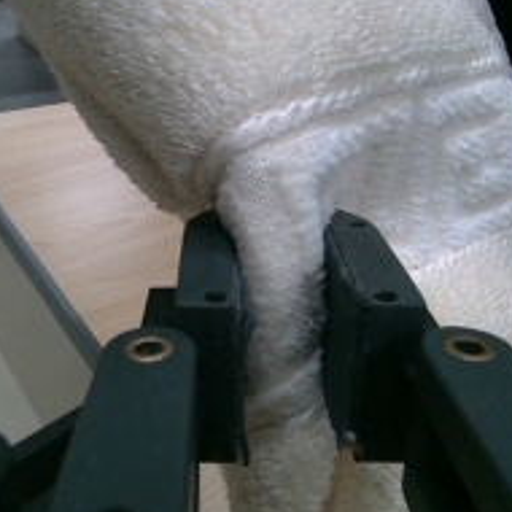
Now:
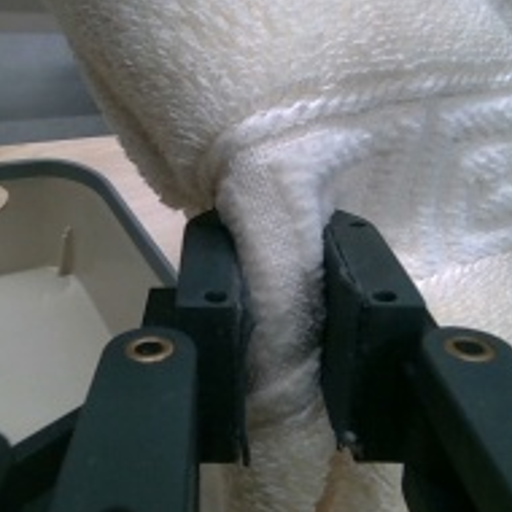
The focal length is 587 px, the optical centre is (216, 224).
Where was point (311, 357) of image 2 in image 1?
moved
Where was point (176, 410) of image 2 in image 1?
on the gripper
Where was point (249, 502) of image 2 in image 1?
moved
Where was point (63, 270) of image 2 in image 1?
out of view
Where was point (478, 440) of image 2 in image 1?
on the gripper
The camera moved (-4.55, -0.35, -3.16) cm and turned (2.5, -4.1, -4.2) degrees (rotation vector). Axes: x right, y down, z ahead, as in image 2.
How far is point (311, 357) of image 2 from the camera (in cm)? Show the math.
Match in image 1: it moved, so can't triangulate
Depth by eye ≈ 9.2 cm
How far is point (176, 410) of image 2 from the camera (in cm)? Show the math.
Match in image 1: it moves with the camera, so can't triangulate
Depth by eye ≈ 6.0 cm
